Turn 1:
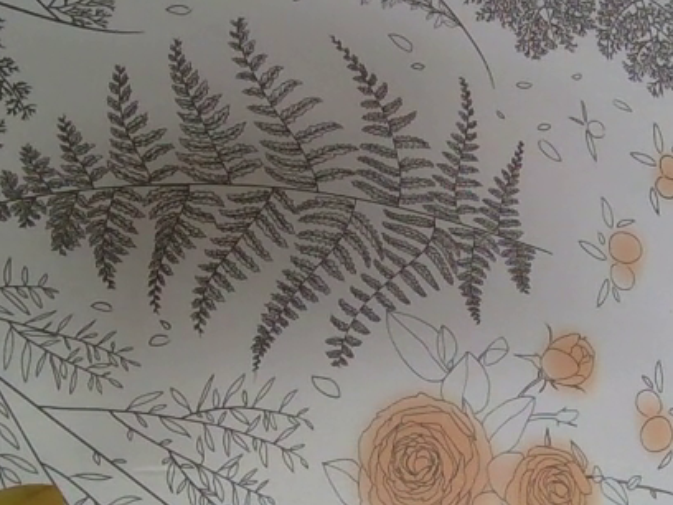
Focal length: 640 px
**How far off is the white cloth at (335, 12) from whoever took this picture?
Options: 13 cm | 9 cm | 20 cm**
20 cm

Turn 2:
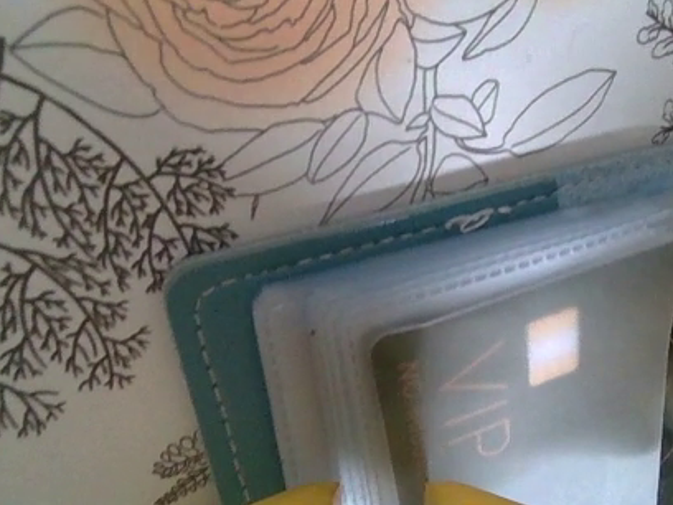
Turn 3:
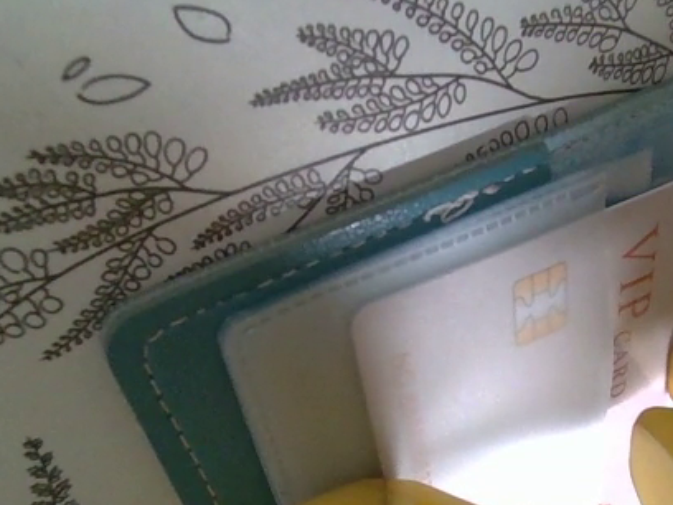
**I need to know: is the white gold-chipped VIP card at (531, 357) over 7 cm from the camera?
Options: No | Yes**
Yes

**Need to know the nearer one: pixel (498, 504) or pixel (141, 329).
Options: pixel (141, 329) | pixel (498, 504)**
pixel (141, 329)

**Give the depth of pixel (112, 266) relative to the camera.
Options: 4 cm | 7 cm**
7 cm

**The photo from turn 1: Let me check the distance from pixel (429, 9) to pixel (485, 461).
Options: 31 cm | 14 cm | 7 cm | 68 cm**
14 cm

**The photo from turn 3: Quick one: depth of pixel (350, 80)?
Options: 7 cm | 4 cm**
7 cm

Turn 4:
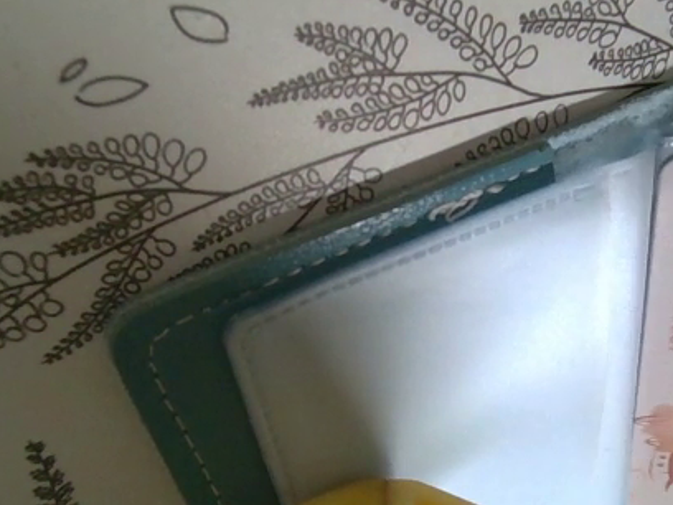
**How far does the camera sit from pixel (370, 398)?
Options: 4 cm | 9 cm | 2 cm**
9 cm

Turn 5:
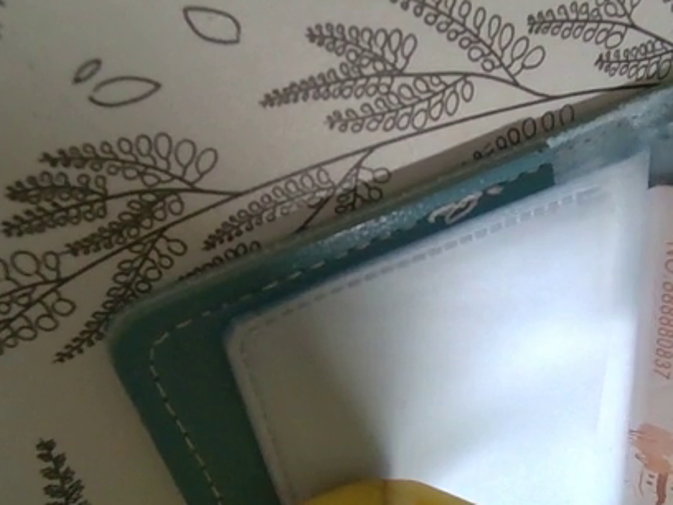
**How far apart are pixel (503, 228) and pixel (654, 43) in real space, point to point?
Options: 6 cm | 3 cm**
3 cm

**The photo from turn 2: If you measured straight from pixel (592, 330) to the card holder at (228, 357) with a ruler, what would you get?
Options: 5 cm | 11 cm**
5 cm

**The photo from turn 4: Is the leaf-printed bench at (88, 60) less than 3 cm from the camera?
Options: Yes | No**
No

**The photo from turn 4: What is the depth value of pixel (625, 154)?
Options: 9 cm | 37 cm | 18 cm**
9 cm

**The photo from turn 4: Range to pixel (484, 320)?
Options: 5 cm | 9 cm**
9 cm

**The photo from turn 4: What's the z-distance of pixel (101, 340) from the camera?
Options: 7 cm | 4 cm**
7 cm

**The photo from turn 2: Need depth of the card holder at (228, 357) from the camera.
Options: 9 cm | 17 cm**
9 cm

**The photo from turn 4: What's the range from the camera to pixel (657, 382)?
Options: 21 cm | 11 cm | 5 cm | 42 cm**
11 cm

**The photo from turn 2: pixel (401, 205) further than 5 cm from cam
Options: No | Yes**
Yes

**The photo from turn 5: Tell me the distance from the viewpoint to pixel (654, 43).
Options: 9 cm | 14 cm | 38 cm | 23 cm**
9 cm

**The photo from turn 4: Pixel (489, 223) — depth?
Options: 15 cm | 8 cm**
8 cm

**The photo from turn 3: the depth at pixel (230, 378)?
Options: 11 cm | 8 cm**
8 cm

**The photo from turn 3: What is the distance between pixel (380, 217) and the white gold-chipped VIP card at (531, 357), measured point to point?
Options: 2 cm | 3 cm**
3 cm

